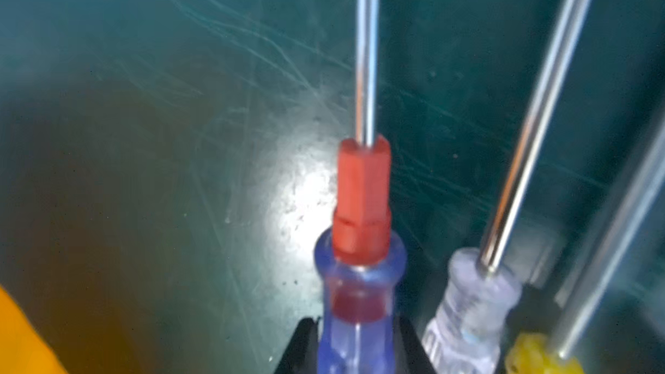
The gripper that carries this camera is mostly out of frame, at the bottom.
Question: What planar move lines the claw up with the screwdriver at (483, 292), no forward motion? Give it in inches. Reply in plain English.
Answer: Roughly 1.2 inches right and 1.0 inches up.

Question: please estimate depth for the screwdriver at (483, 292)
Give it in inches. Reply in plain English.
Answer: Its depth is about 3.1 inches.

